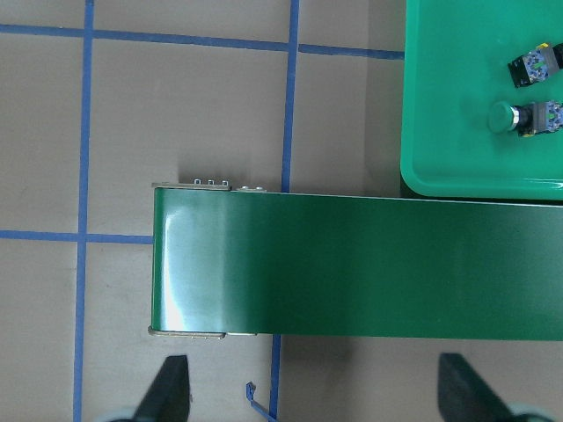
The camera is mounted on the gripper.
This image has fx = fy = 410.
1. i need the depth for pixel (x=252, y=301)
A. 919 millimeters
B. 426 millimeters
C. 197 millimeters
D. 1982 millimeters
B
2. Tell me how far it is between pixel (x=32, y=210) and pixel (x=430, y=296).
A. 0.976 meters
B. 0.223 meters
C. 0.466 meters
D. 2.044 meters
C
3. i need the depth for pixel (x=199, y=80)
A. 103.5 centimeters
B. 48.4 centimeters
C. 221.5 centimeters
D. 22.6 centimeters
B
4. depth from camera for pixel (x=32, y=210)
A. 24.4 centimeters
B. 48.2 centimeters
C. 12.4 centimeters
B
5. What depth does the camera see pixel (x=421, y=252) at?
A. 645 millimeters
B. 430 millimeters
B
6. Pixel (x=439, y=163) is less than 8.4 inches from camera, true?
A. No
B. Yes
A
